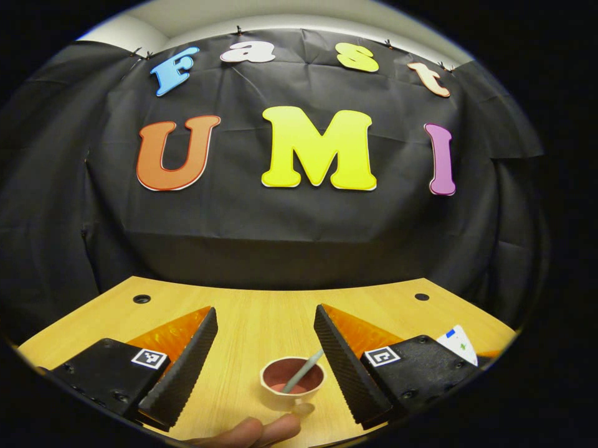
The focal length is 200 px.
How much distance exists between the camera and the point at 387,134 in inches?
21.13

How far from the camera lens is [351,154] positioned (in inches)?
20.82

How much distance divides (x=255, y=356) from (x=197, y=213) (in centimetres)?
42.1

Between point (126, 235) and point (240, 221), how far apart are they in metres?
0.39

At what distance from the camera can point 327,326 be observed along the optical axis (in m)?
0.11

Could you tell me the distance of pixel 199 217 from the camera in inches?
19.11

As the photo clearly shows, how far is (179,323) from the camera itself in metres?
0.10

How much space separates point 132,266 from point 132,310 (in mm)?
278

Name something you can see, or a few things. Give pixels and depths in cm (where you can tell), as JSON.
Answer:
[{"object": "toothpaste tube", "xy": [457, 341]}, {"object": "wooden desktop", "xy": [270, 297], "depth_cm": 49.0}, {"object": "toothbrush", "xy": [303, 372]}]

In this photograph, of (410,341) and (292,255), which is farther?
(292,255)

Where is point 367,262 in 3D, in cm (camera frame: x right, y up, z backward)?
(20.6, -12.6, -56.0)

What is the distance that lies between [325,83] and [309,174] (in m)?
0.41

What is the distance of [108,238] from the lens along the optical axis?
1.452 feet

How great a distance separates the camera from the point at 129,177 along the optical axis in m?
0.44

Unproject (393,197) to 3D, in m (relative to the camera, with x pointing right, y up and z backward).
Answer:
(0.285, 0.090, -0.547)

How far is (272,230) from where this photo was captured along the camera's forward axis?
50.9 cm

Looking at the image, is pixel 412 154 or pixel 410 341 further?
pixel 412 154
